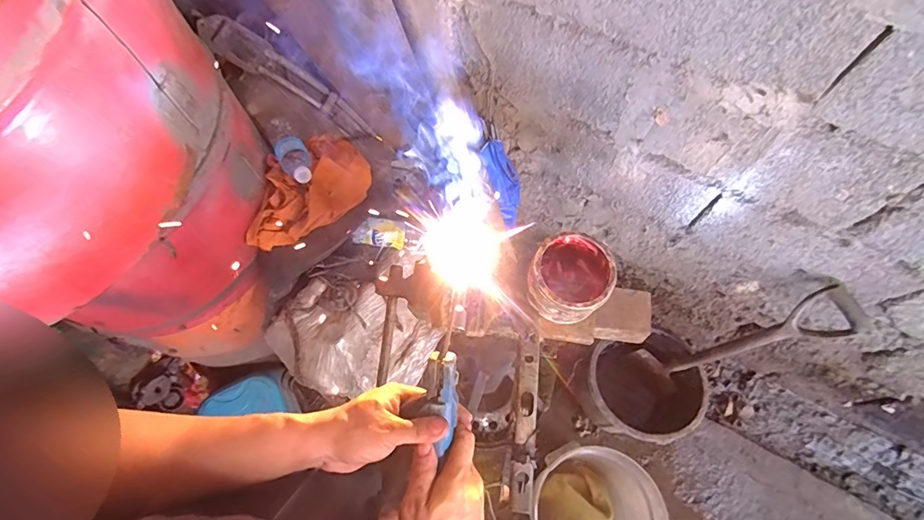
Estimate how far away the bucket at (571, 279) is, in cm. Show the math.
Edges: (571, 233), (571, 324)
Real size ≈ 12.0 cm
Apparent size = 324 − 233 = 91 px
Focal length ≈ 450 px
Depth = focal length × real size ÷ apparent size = 450 × 12.0 ÷ 91 = 59.3 cm
